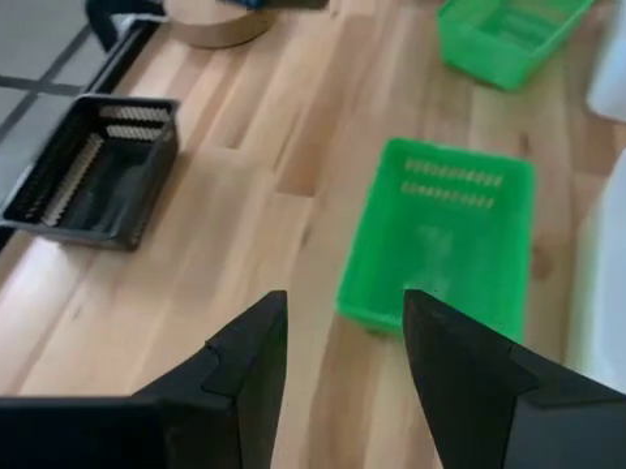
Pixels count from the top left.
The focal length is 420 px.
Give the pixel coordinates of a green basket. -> (440, 235)
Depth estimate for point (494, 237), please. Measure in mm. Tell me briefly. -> Point (494, 237) sits 349 mm from the camera.
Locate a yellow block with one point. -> This photo doesn't show any yellow block.
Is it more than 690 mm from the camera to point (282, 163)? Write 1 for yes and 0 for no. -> 0
